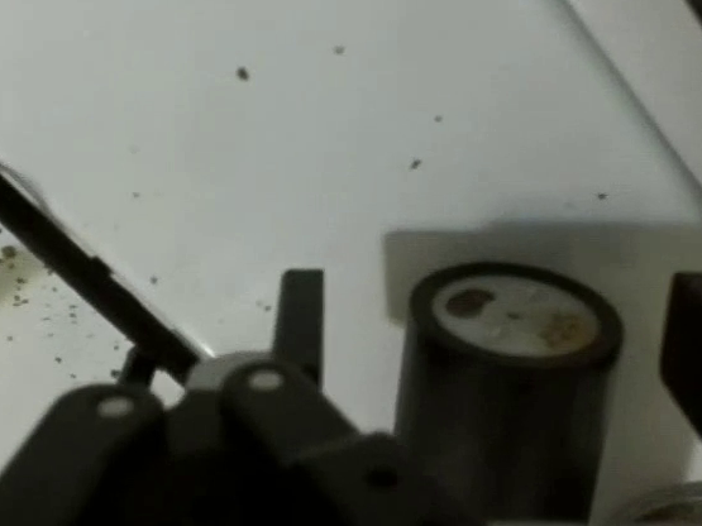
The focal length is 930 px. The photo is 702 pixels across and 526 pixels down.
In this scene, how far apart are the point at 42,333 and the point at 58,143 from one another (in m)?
0.063

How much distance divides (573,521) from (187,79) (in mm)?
110

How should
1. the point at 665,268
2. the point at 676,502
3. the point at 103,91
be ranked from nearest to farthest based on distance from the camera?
the point at 103,91 → the point at 665,268 → the point at 676,502

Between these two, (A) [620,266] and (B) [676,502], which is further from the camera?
(B) [676,502]

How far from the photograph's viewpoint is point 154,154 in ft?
0.571

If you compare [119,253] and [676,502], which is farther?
[676,502]

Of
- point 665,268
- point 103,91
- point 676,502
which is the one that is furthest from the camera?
point 676,502

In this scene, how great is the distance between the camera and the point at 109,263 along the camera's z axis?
184 mm

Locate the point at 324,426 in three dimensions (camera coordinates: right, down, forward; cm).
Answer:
(-0.3, 1.9, 11.0)

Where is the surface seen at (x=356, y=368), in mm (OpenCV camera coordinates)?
(1, 22, 198)

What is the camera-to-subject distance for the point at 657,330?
0.195m

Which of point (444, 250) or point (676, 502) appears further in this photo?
point (676, 502)

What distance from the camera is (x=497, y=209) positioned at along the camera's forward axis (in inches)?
7.14

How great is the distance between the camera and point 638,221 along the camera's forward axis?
0.601 ft

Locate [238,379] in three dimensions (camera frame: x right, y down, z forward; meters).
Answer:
(-0.015, 0.015, 0.121)

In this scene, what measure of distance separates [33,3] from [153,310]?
6.5cm

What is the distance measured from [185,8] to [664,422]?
13.4cm

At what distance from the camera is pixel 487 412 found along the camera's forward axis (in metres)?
0.167

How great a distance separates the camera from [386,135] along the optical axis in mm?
173

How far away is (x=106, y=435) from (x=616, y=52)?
0.364 ft

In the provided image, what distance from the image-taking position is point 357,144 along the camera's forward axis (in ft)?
0.571

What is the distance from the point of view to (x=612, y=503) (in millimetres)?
217

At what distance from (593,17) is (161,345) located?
10.6 centimetres
